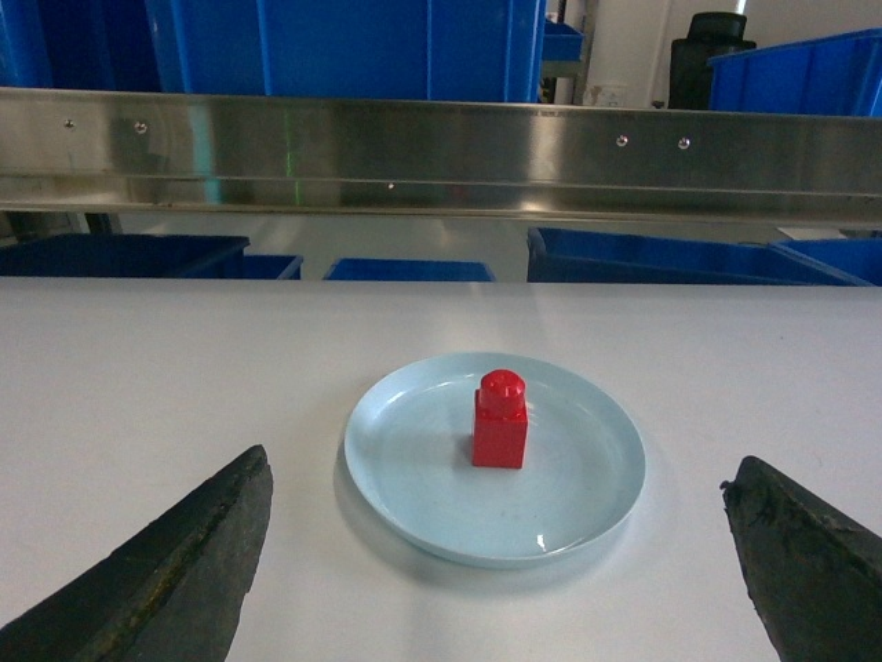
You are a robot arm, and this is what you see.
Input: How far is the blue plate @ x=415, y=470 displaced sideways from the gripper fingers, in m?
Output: Left 0.034 metres
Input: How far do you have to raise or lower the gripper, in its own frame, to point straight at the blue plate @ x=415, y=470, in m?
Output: Down 0.167 metres
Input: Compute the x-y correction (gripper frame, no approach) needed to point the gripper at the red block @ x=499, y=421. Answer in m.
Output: Right 0.016 metres; down 0.130 metres
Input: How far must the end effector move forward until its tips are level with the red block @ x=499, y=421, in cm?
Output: 17.7 centimetres
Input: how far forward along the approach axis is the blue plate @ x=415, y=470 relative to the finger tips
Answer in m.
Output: 0.174 metres
